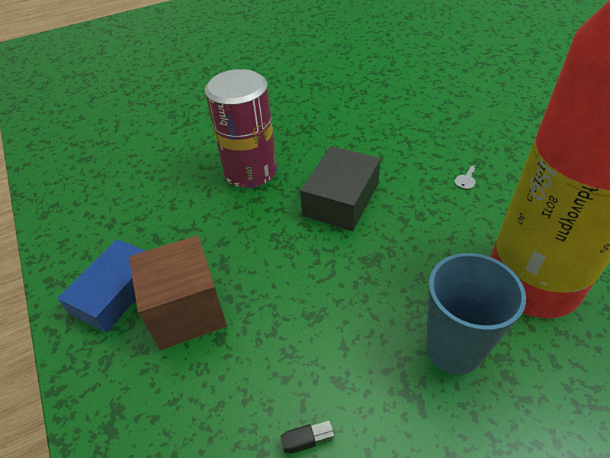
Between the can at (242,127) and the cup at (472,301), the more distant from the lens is the can.
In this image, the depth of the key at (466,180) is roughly 54.6 cm.
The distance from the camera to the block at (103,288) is 43.5 cm.
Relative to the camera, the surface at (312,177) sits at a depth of 50.5 cm.
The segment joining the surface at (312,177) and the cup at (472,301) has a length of 21.1 cm.
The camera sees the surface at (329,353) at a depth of 40.8 cm.
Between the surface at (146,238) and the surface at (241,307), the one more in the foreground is the surface at (241,307).
